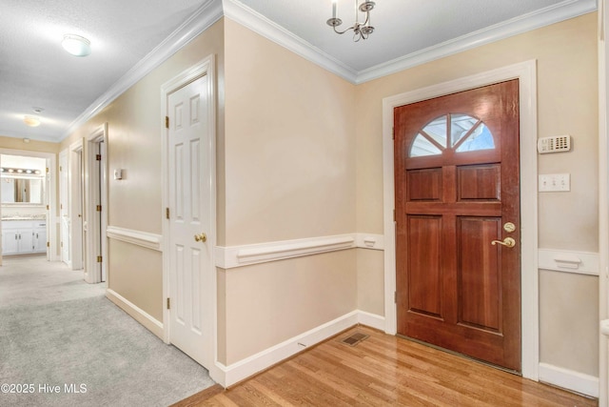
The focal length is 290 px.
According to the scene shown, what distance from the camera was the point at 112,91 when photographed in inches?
132

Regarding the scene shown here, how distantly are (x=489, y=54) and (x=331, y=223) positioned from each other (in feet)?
6.02

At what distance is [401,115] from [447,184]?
76 cm

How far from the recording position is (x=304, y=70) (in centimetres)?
249

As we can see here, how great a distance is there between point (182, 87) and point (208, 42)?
47 cm

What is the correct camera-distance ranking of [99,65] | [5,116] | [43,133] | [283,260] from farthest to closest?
1. [43,133]
2. [5,116]
3. [99,65]
4. [283,260]

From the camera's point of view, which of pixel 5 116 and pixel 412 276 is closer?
pixel 412 276

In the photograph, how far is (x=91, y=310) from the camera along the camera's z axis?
3303mm

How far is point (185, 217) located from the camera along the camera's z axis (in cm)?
231

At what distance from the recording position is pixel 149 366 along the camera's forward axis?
217cm

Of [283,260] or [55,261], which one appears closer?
[283,260]

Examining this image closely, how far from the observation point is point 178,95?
7.83 ft

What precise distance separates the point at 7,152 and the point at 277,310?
633 centimetres

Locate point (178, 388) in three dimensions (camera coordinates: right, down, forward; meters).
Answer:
(-0.83, 1.21, 1.91)

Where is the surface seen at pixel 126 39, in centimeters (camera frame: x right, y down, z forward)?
(-144, -132, 235)

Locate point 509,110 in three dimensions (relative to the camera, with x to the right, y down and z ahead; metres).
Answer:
(1.49, -0.68, 2.12)

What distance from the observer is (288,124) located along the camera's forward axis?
235cm

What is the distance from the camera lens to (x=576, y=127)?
1892 mm

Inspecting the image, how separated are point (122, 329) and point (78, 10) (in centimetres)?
265

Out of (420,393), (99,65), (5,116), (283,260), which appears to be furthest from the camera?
(5,116)

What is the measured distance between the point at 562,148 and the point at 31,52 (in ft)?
13.9

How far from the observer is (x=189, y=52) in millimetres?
2248

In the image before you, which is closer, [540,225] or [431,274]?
[540,225]
